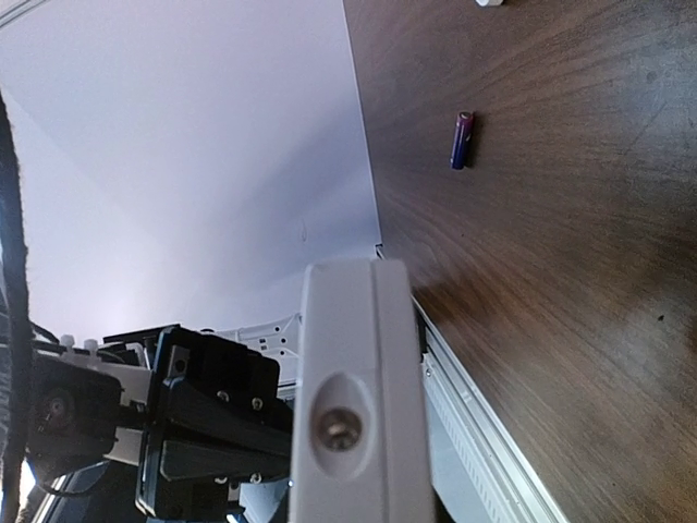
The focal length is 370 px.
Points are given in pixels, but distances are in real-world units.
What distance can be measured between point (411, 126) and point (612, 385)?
0.974 feet

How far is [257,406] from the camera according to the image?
0.173 meters

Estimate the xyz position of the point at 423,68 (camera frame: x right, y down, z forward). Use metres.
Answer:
(0.057, -0.157, 0.274)

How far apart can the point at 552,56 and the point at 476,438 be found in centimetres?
32.5

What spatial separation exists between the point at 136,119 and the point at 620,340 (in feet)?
2.581

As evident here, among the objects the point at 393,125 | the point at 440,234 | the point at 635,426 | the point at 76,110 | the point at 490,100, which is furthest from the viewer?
the point at 76,110

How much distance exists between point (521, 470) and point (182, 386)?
23.6 centimetres

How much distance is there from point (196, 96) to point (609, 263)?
0.701 meters

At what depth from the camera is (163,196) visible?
66.0 cm

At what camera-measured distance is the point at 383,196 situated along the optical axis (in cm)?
57.2

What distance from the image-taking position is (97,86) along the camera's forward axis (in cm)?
57.3

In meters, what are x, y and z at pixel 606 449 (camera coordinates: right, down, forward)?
(0.118, 0.089, 0.129)

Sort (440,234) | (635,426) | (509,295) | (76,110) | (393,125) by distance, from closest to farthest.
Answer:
(635,426), (509,295), (440,234), (393,125), (76,110)

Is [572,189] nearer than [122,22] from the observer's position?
Yes

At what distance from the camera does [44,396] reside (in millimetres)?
93

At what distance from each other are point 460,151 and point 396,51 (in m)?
0.173

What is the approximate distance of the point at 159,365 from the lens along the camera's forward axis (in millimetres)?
164

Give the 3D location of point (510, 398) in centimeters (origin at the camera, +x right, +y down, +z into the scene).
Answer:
(11.2, 10.0, 23.6)

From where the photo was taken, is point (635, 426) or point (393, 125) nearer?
point (635, 426)

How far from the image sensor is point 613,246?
0.118 m

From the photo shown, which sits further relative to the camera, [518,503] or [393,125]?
[393,125]

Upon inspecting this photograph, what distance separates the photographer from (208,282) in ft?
2.367

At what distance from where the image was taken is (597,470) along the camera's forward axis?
0.442 ft
